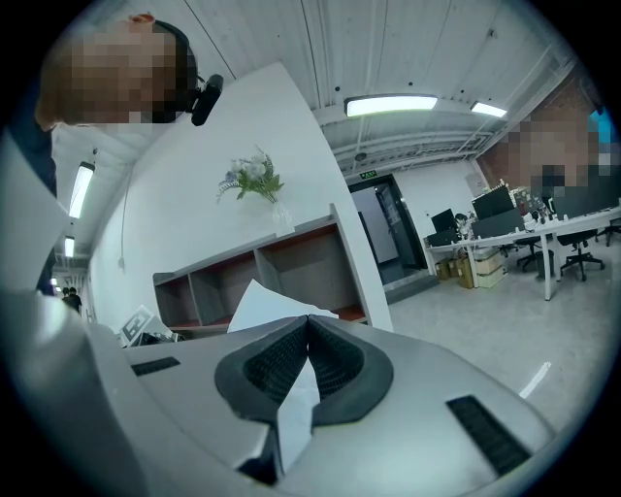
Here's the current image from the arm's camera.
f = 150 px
(1) Give me the range from the camera to the point at (431, 322). Use centimetres. Return JSON.
Solution: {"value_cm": 145.9}
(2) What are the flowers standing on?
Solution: On top of the shelf unit
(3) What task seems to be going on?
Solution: Handling white paper with the gripper
(4) what depth is the plant at (256, 180) at
Use centimetres. Return JSON.
Solution: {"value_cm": 42.2}
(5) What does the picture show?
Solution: A fisheye view from a gripper in a bright office, with white paper between its dark jaws, a shelf topped by a vase of flowers, and desks with monitors to the right.
